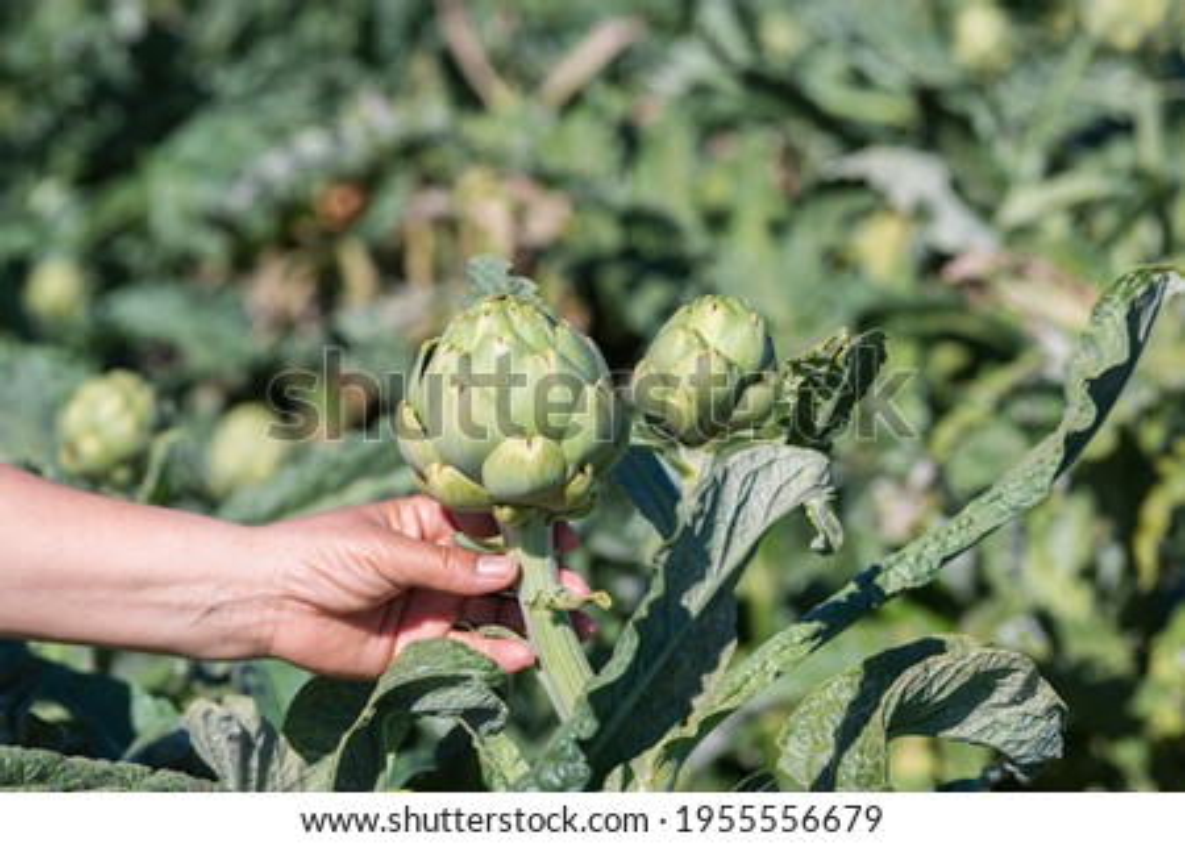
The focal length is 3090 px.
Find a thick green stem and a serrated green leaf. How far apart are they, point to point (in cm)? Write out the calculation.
Thick green stem: pixel (549, 614), depth ~ 126.3 cm
Serrated green leaf: pixel (680, 617), depth ~ 127.7 cm
Offset across the image ~ 5.4 cm
Depth offset = 127.7 - 126.3 = 1.4 cm
Straight-line distance = sqrt(offset across the image**2 + depth offset**2) = sqrt(5.4**2 + 1.4**2) = 5.6 cm
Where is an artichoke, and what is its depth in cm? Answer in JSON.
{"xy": [512, 414], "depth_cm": 119.4}
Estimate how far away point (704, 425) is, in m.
1.277
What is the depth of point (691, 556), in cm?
126.6
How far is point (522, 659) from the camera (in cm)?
128.6
